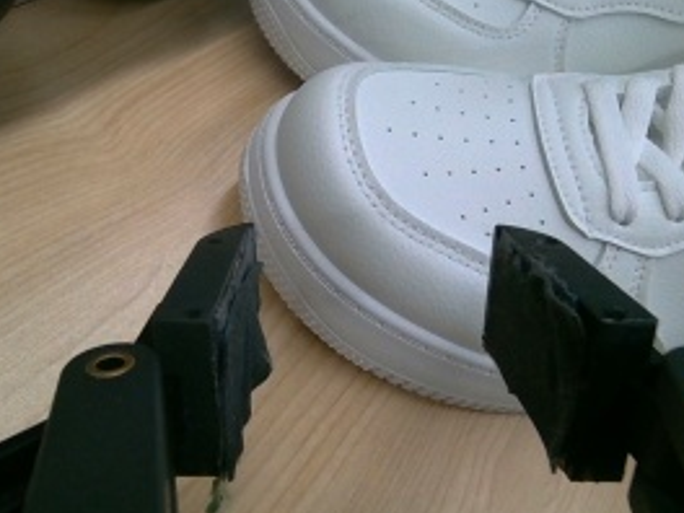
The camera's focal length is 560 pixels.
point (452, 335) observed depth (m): 0.152
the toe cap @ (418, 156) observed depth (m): 0.149
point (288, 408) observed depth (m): 0.163
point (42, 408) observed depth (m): 0.138
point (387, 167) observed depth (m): 0.145
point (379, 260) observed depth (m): 0.144
